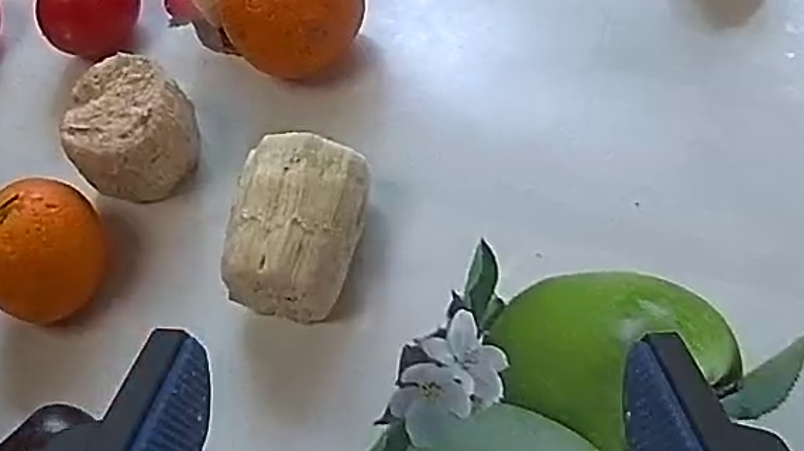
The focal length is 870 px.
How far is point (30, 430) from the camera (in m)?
0.157
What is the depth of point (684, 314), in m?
0.163
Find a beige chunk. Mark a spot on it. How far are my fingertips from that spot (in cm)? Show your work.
Where the fingertips would meet: pixel (417, 363), depth: about 12.9 cm
Beige chunk: pixel (294, 226), depth: about 17.1 cm
Forward = object depth - fingertip depth = 17.1 - 12.9 = 4.2 cm
Right of the fingertips: about -2.4 cm
Down from the fingertips: about -1.6 cm
Total distance = sqrt(forward^2 + right^2 + down^2) = sqrt(4.2^2 + (-2.4)^2 + (-1.6)^2) = 5.1 cm
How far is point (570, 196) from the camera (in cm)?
18.7
